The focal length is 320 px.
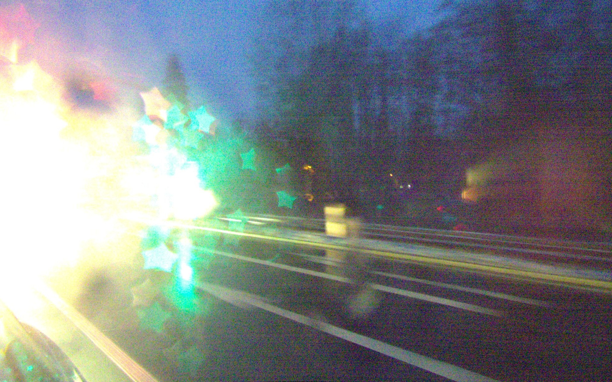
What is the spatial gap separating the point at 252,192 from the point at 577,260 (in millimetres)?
26981

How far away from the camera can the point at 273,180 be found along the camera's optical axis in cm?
3096

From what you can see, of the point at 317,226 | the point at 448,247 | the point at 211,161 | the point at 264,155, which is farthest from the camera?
the point at 211,161

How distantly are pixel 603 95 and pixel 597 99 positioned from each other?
2.58 feet

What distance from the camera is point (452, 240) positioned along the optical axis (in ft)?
35.1

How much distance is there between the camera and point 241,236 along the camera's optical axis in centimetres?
1098

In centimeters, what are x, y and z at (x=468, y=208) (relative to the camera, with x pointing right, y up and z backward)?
(2568, -286, -4897)

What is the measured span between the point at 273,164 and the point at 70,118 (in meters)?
71.3

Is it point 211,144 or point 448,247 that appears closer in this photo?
point 448,247

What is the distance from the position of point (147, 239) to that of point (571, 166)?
79.7ft

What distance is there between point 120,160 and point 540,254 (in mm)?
61609

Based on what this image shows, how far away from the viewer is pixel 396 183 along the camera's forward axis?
48.1 m

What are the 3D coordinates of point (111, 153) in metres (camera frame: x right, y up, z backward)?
(-37.39, 7.00, -62.63)

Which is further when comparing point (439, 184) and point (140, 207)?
point (140, 207)

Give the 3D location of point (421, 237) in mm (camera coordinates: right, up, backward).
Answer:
(4286, -1669, -11351)

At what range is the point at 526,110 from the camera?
1943 centimetres

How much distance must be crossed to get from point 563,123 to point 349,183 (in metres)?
26.3

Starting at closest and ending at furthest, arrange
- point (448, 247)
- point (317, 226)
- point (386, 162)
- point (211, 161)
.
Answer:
point (448, 247), point (317, 226), point (386, 162), point (211, 161)

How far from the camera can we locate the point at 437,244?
31.6ft

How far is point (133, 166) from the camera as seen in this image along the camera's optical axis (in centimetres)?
5776

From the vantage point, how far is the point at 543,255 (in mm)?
7902

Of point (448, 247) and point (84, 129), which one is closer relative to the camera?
point (448, 247)

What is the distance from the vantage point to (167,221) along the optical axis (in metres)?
15.3
